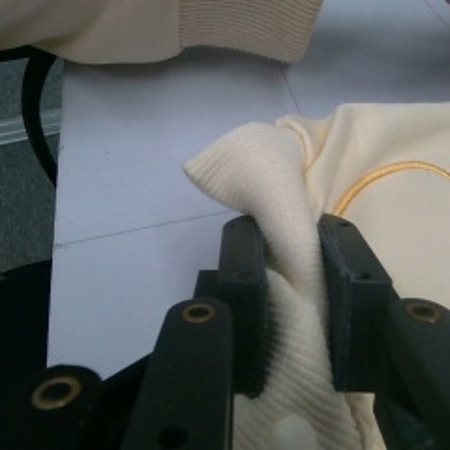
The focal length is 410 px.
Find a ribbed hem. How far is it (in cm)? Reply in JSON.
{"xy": [261, 27], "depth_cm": 17.2}
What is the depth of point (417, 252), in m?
0.113
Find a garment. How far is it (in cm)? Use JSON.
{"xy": [96, 32], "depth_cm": 17.3}
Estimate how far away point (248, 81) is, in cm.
19.8
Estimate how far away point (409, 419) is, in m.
0.063
